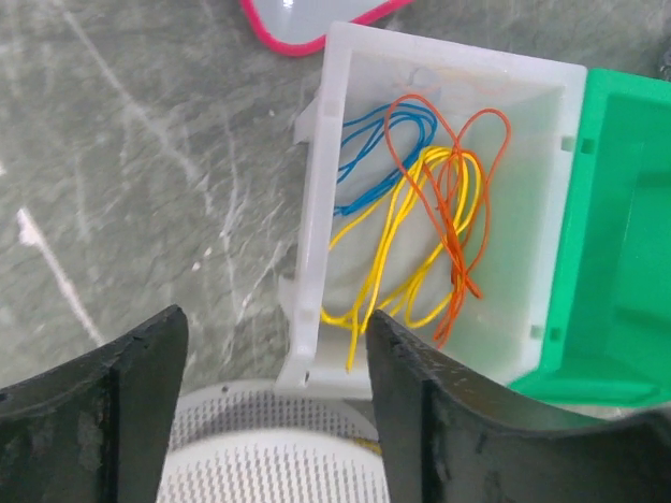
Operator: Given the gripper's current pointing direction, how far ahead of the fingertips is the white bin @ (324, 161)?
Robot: Estimated 7.4 cm.
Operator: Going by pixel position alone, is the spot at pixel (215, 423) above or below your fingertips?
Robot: The spot at pixel (215, 423) appears below the fingertips in the frame.
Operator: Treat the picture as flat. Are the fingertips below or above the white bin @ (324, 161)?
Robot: The fingertips appear below the white bin @ (324, 161) in the picture.
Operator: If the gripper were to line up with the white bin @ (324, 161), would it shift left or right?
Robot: I'd say right.
